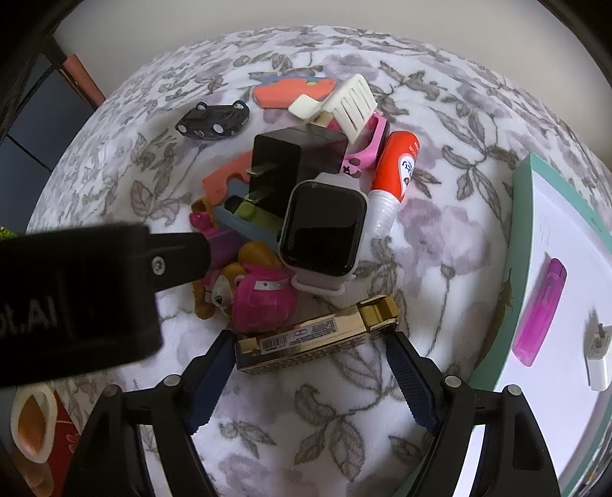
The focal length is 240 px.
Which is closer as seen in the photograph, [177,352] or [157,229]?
[177,352]

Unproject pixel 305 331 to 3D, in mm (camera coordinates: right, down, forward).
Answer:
(-2, 27, 103)

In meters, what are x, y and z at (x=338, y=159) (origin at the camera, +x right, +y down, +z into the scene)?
(0.016, -0.061, 0.120)

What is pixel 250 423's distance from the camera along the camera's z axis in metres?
0.113

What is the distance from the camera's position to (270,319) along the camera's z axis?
0.098m

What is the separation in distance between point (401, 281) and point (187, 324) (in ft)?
0.436

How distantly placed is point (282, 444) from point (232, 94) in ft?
0.978

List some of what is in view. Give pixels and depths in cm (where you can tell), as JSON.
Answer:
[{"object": "pink lighter", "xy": [539, 313]}, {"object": "gold rectangular case", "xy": [314, 337], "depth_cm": 10.1}, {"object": "smartwatch", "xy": [323, 231], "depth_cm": 9.2}, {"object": "teal-rimmed white tray", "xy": [520, 213]}, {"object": "white plug", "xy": [596, 359]}, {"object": "white comb", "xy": [350, 101], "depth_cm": 11.4}]

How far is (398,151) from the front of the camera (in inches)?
4.73

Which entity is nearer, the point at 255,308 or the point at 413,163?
the point at 255,308

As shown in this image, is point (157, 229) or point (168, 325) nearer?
point (168, 325)

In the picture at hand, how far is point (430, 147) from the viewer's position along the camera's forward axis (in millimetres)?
146

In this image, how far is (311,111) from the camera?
0.139 metres

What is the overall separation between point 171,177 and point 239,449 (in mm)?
217

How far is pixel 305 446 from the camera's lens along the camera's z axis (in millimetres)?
106

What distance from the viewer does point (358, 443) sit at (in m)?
0.104

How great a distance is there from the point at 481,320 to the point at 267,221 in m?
0.138

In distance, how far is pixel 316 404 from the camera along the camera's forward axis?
0.371 feet
